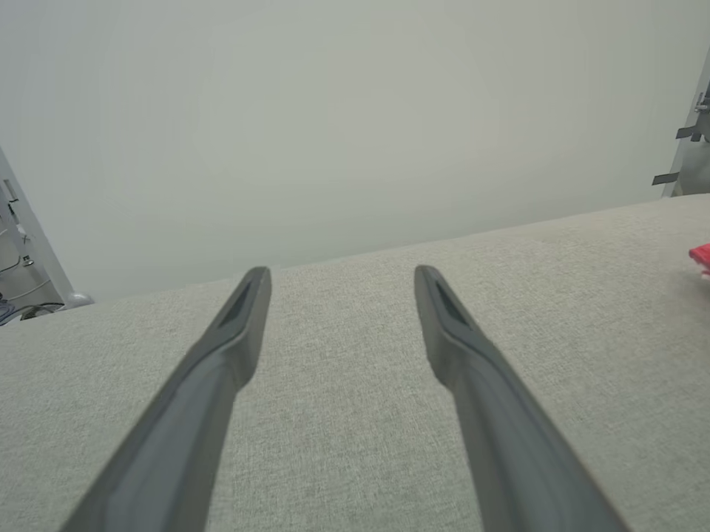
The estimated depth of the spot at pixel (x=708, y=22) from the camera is 60 cm.
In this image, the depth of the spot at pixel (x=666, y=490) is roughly 18 cm.
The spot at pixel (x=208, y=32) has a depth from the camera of 45 cm.
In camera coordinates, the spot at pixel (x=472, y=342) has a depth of 8 cm.
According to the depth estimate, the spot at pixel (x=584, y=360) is 25 cm from the camera.
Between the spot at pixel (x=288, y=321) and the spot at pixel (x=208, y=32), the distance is 41 cm.
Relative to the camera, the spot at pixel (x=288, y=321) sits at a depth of 31 cm.
